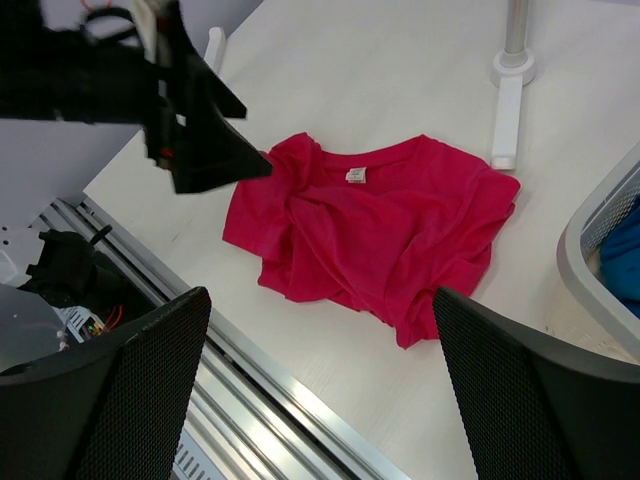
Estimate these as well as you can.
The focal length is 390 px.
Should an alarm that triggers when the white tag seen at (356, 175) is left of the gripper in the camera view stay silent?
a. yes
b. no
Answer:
a
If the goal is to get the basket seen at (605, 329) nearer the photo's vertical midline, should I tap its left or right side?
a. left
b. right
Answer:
b
